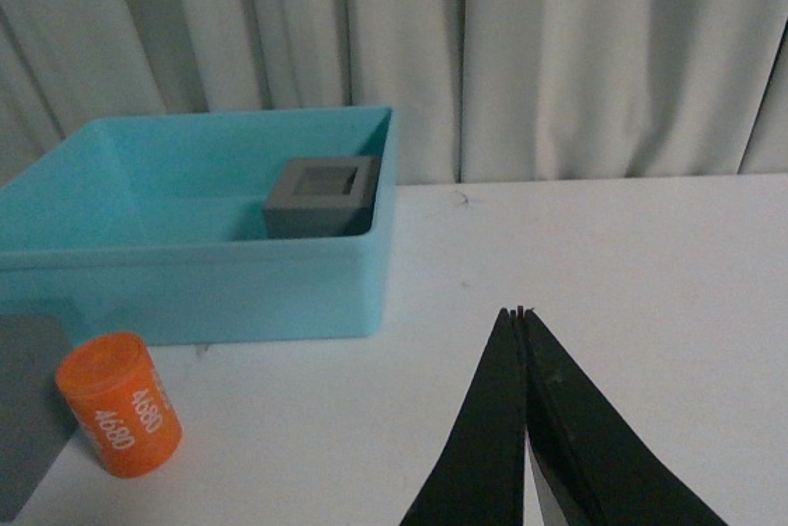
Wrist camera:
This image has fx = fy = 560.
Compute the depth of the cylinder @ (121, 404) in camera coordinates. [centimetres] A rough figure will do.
32 cm.
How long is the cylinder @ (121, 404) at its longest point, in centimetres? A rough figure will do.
9 cm.
